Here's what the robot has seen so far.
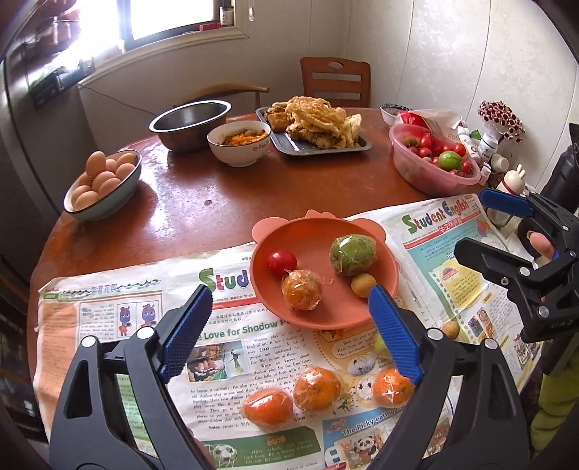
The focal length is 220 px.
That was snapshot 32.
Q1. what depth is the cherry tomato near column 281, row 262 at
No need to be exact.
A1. ~228 millimetres

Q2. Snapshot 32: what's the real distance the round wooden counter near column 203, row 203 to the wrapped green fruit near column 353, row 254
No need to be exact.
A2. ~232 millimetres

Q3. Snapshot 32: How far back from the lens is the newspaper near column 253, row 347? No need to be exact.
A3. ~189 millimetres

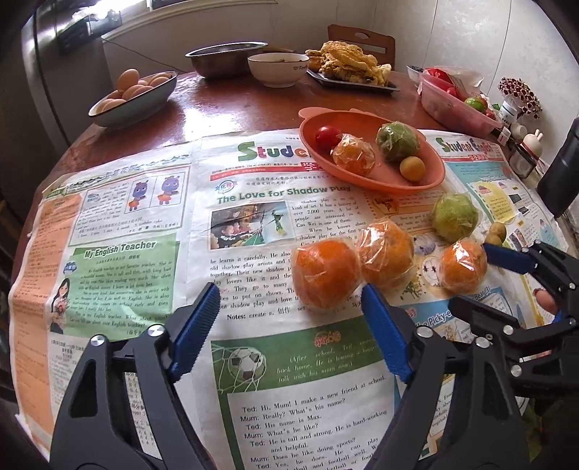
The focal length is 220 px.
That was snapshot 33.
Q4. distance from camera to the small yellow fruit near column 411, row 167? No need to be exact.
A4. ~191 millimetres

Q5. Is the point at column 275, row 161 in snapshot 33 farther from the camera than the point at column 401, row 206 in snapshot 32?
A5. no

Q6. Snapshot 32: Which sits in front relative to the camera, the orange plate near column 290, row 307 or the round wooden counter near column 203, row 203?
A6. the orange plate

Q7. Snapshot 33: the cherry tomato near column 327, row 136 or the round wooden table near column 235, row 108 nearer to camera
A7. the cherry tomato

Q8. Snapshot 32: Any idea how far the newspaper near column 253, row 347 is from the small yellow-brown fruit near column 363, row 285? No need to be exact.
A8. ~125 millimetres

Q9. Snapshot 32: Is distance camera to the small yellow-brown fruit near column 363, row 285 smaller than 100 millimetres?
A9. no

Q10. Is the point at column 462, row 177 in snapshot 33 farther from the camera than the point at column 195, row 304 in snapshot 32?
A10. yes

